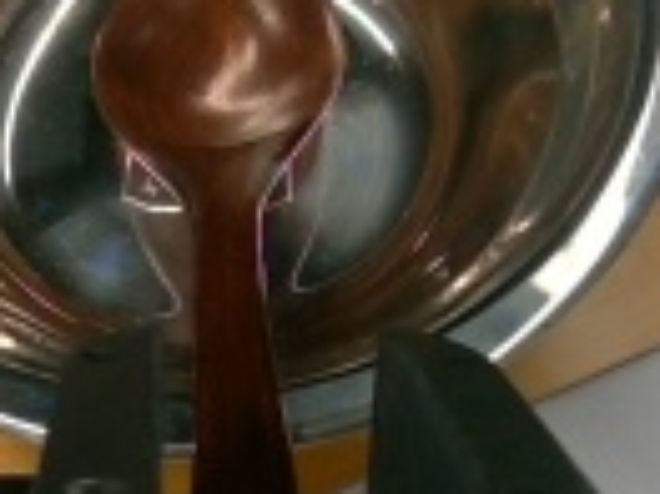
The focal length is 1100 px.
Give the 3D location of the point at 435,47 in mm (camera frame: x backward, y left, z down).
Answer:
(-193, -17, -33)

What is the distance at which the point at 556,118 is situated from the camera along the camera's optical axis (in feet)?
0.538

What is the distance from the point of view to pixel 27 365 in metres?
0.134

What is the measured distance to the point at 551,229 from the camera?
14.3cm

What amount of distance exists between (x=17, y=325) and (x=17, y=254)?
0.028 m

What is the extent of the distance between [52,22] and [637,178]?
0.107 m

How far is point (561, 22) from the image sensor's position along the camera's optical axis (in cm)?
17.1

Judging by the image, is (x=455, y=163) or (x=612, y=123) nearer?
(x=612, y=123)

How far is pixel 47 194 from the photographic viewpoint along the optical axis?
18.9 centimetres

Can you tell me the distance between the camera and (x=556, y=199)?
14.9 cm

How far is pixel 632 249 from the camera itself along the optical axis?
19.2 cm

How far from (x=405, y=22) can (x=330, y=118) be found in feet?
0.069

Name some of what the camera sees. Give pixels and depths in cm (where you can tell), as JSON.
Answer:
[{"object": "small light wooden coaster", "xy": [652, 269], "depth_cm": 19.1}, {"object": "dark reddish-brown wooden spoon", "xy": [219, 42]}]

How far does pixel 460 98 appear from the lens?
187 mm

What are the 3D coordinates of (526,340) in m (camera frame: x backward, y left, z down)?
(-0.135, -0.023, 0.011)

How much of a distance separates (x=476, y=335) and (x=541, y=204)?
0.027 metres
